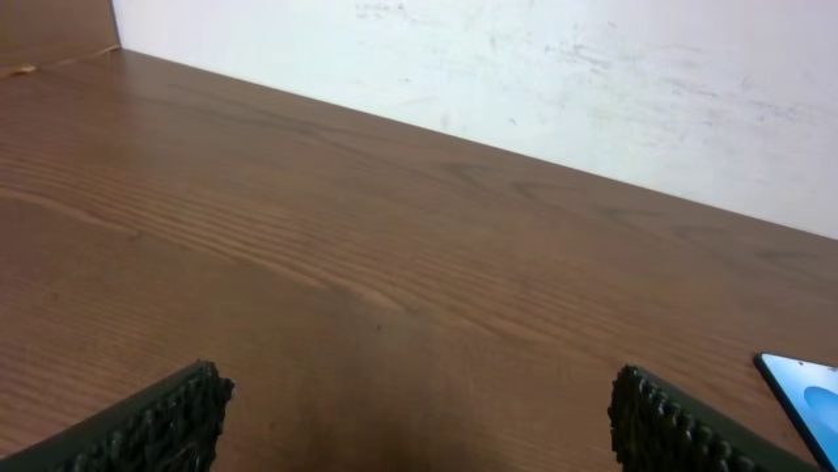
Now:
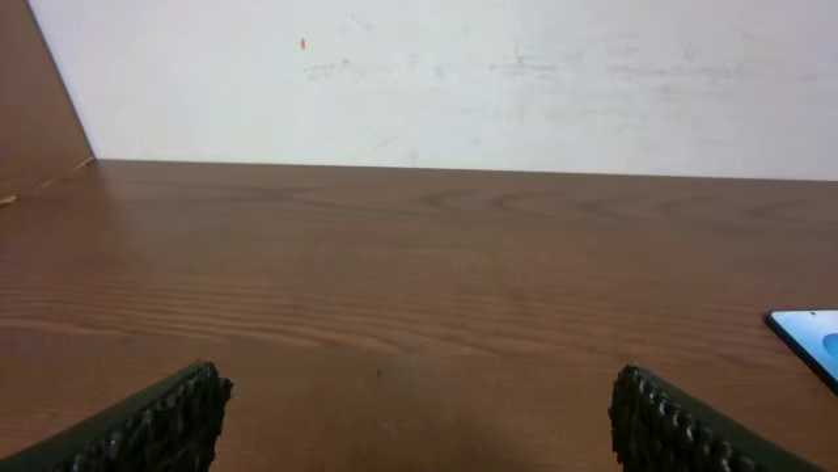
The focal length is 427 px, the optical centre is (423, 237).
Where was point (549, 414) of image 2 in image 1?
[536, 402]
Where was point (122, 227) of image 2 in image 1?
[141, 124]
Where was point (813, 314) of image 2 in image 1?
[801, 364]
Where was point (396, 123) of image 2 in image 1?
[435, 84]
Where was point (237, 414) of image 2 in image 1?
[235, 336]
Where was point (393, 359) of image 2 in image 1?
[395, 317]
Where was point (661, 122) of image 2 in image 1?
[698, 145]
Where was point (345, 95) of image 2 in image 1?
[391, 42]
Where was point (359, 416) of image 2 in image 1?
[354, 363]
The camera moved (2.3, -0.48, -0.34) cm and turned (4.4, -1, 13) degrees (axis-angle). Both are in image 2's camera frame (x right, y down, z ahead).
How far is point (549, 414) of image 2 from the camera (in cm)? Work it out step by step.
Match in image 1: (536, 402)
Lens distortion: small
Without the rotation = (536, 402) rotated by (-4.4, 1, -13) degrees = (587, 410)
Shift in x = 587 - 549 = 38 px
Pixels from centre = 587 - 423 = 164 px
Depth = (focal length × move right - pixels from centre × move ahead) / shift = (427 × 2.3 - 164 × (-0.34)) / 38 = (982.1 - (-55.76)) / 38 = 1037.86 / 38 = 27.3 cm
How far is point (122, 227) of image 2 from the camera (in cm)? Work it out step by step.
Match in image 1: (141, 124)
Lens distortion: small
Without the rotation = (141, 124) rotated by (-4.4, 1, -13) degrees = (141, 223)
Shift in x = 141 - 122 = 19 px
Pixels from centre = 141 - 423 = -282 px
Depth = (focal length × move right - pixels from centre × move ahead) / shift = (427 × 2.3 - (-282) × (-0.34)) / 19 = (982.1 - 95.88) / 19 = 886.22 / 19 = 46.6 cm
